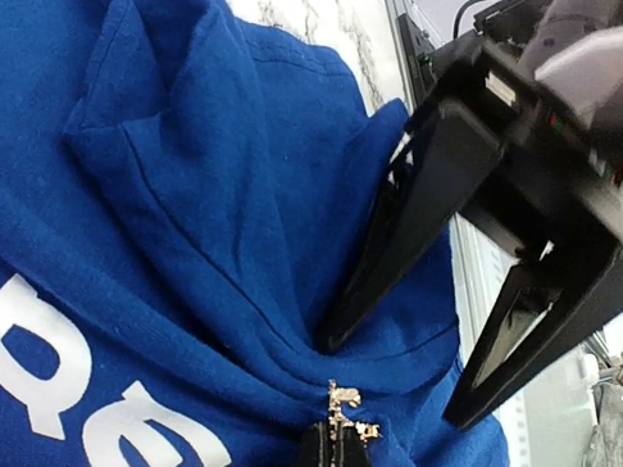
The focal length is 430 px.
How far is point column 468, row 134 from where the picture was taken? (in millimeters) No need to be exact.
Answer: 114mm
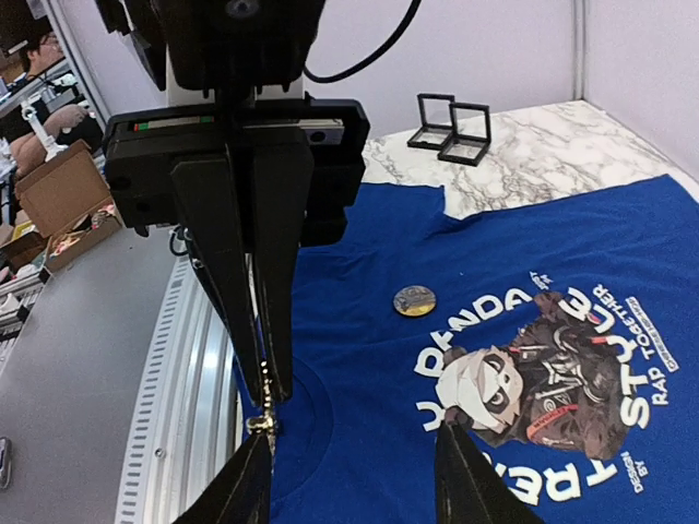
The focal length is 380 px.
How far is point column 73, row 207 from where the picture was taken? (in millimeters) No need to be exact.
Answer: 719mm
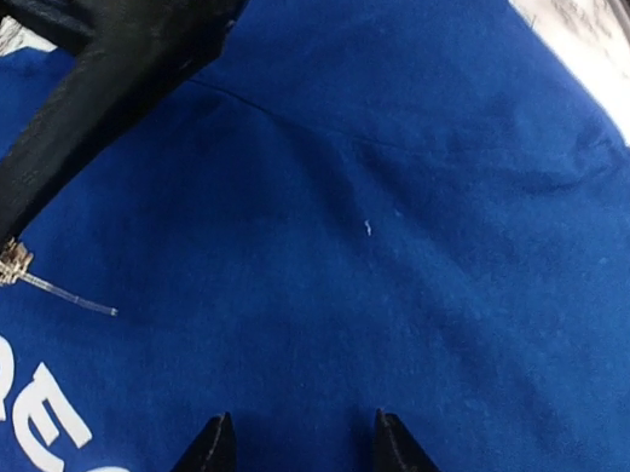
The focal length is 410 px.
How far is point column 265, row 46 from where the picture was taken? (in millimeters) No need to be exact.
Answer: 139mm
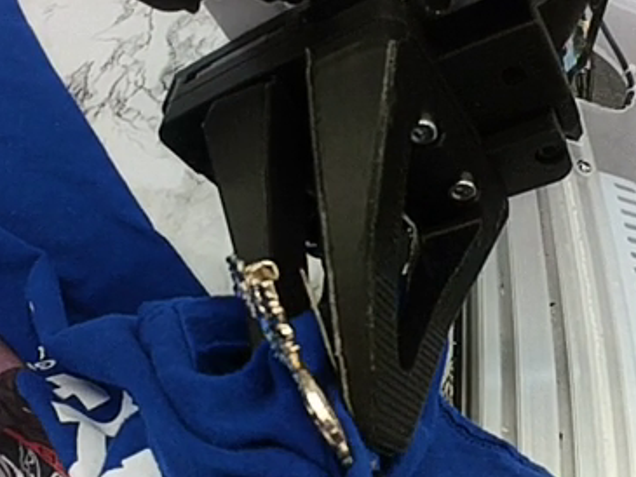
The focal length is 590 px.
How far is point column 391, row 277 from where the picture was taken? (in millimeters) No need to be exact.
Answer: 106mm
